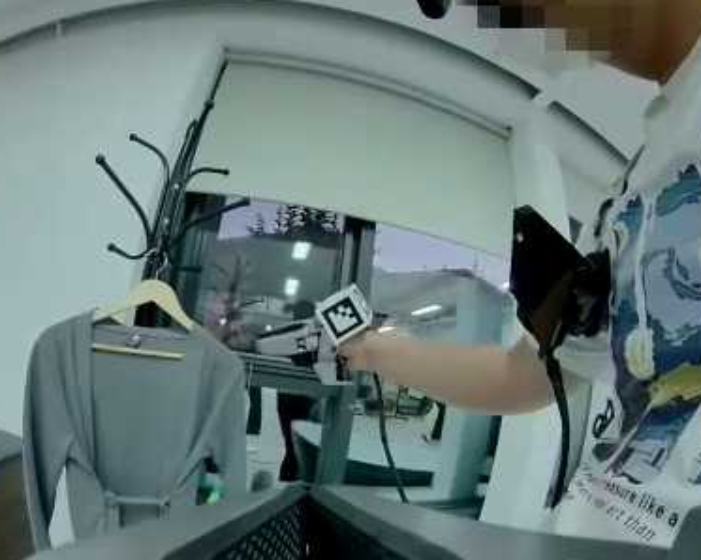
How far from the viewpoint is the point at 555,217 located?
123.4cm

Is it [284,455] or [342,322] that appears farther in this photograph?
[284,455]

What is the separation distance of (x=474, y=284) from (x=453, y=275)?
129 millimetres

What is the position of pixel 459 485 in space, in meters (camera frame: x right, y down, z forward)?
(0.632, 1.061, 1.242)

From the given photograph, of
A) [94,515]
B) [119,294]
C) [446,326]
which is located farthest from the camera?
[446,326]

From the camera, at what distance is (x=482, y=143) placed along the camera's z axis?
140.8 centimetres

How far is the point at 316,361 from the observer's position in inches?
18.36

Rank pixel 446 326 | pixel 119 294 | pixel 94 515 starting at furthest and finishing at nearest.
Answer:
pixel 446 326 → pixel 119 294 → pixel 94 515

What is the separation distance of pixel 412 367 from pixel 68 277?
3.493ft

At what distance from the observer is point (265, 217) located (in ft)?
3.92

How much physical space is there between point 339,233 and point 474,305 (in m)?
0.75

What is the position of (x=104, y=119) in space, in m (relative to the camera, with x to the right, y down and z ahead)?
(-0.923, -0.709, 0.859)

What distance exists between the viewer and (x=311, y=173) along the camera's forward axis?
113.5cm

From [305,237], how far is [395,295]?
1.521 feet

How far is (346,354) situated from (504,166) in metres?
1.44

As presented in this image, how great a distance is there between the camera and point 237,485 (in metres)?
0.49

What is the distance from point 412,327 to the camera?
1.28m

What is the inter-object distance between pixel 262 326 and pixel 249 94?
103.2 centimetres

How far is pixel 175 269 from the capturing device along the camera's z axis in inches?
39.35

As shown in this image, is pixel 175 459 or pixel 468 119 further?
pixel 468 119

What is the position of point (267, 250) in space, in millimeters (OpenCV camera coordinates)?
(-340, -129, 1171)

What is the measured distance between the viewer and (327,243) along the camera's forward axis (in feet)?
4.01

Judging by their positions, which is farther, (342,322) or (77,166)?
(77,166)
